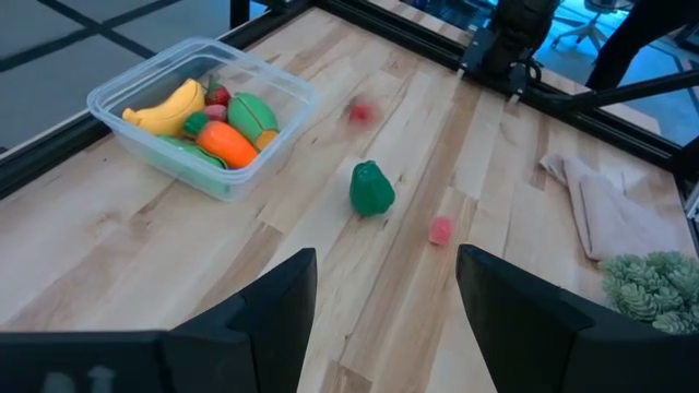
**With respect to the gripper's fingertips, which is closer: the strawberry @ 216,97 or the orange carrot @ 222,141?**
The orange carrot

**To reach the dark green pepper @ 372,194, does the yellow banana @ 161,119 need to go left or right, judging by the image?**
Right

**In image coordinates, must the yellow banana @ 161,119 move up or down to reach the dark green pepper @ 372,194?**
Down

